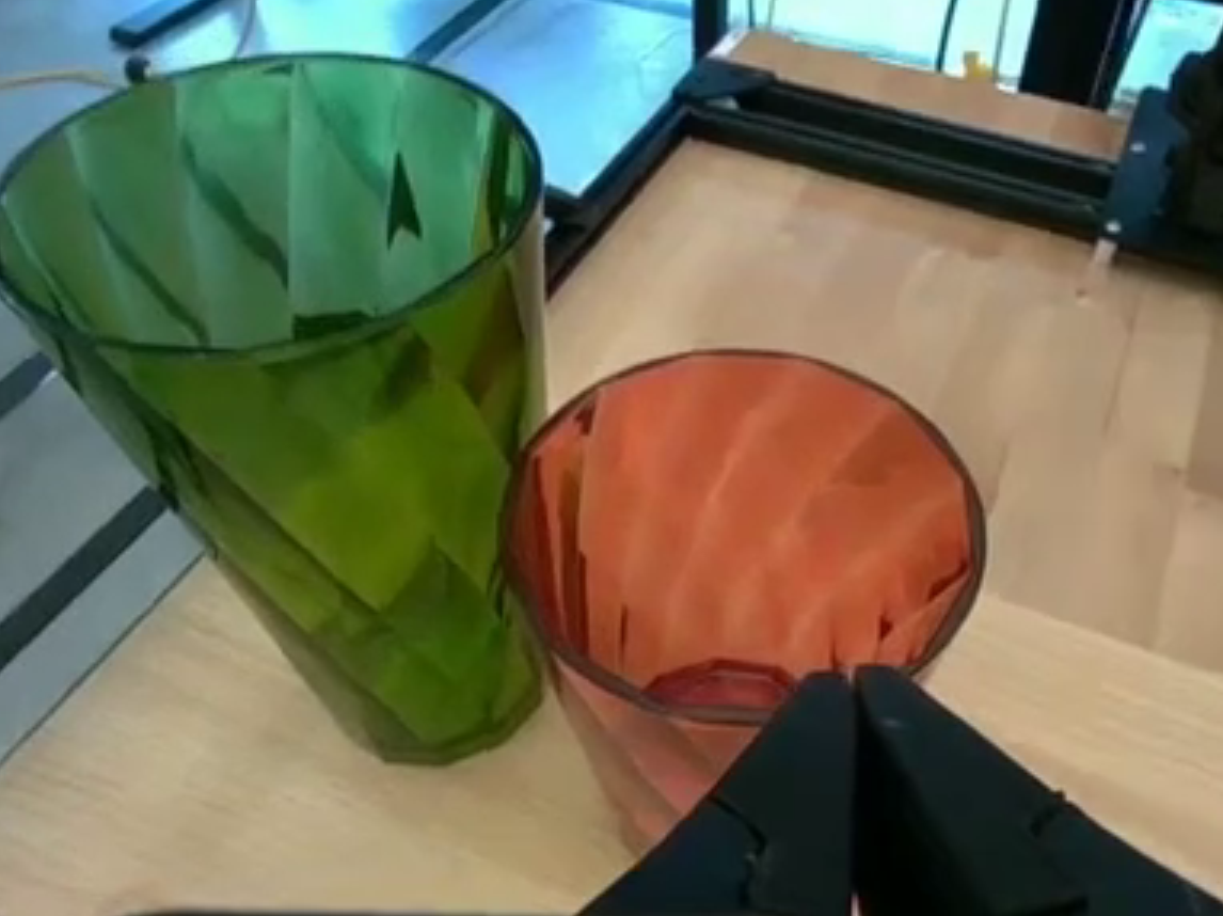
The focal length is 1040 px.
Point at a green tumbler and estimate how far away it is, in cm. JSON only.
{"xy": [264, 232], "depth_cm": 21.7}
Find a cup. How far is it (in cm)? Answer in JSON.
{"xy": [747, 514], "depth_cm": 23.5}
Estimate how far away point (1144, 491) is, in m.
0.56
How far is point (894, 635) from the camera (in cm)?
21.2
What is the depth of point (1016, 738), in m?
0.30
